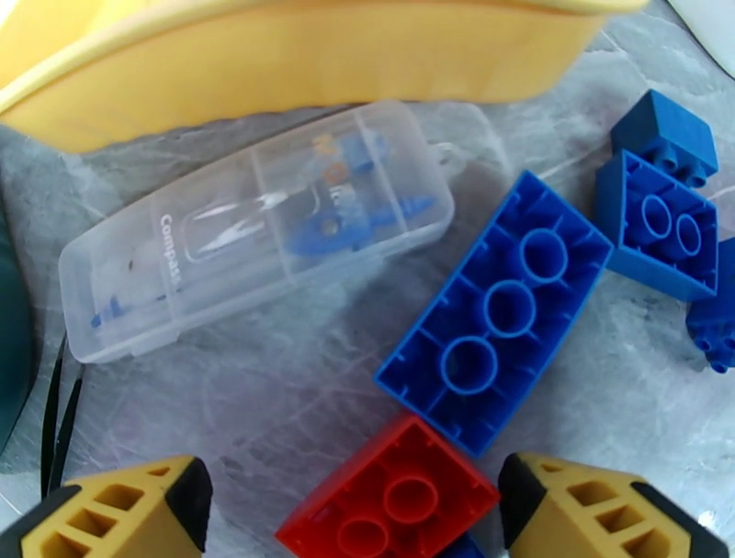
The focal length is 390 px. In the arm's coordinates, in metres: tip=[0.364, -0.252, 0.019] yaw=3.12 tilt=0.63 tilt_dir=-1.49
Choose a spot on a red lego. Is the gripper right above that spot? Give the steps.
Red lego: at (391, 501)
Where the gripper would land: (366, 477)
Error right in the picture ≈ 0.006 m
Error up in the picture ≈ -0.003 m
Picture right, in the arm's axes = (cos(yaw), sin(yaw)) = (cos(3.12), sin(3.12)) = (-1.000, 0.022)
Picture up, in the arm's axes = (-sin(yaw), cos(yaw)) = (-0.022, -1.000)
Move = error right × picture right + error up × picture up = 0.006 × (-1.000, 0.022) + (-0.003) × (-0.022, -1.000) = (-0.006, 0.003) m
New position = tip + move = (0.364, -0.252) + (-0.006, 0.003) = (0.358, -0.249) m
Length of the move = √((-0.006)² + 0.003²) = 0.007 m
Lined up (within 0.02 m)? 0.007 < 0.02, so yes
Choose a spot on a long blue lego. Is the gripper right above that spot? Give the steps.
Long blue lego: at (497, 311)
Where the gripper would land: (366, 477)
Error right in the picture ≈ 0.032 m
Error up in the picture ≈ 0.042 m
Picture right, in the arm's axes = (cos(yaw), sin(yaw)) = (cos(3.12), sin(3.12)) = (-1.000, 0.022)
Picture up, in the arm's axes = (-sin(yaw), cos(yaw)) = (-0.022, -1.000)
Move = error right × picture right + error up × picture up = 0.032 × (-1.000, 0.022) + 0.042 × (-0.022, -1.000) = (-0.033, -0.041) m
New position = tip + move = (0.364, -0.252) + (-0.033, -0.041) = (0.331, -0.293) m
Length of the move = √((-0.033)² + (-0.041)²) = 0.053 m
Lined up (within 0.02 m)? 0.053 ≥ 0.02, so no
